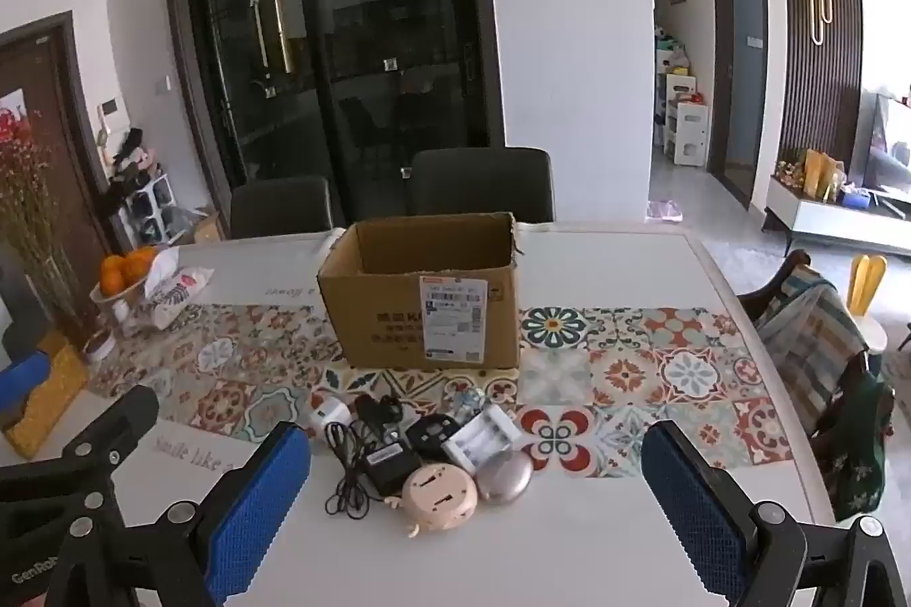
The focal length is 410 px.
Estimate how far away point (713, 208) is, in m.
2.611
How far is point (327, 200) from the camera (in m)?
0.980
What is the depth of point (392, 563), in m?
0.334
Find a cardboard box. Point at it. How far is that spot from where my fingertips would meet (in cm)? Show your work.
Where the fingertips would meet: pixel (478, 422), depth ~ 12.9 cm
Cardboard box: pixel (402, 284), depth ~ 45.9 cm
Forward = object depth - fingertip depth = 45.9 - 12.9 = 33.0 cm
Right of the fingertips ~ -8.2 cm
Down from the fingertips ~ -6.4 cm
Total distance = sqrt(forward**2 + right**2 + down**2) = sqrt(33.0**2 + (-8.2)**2 + (-6.4)**2) = 34.6 cm
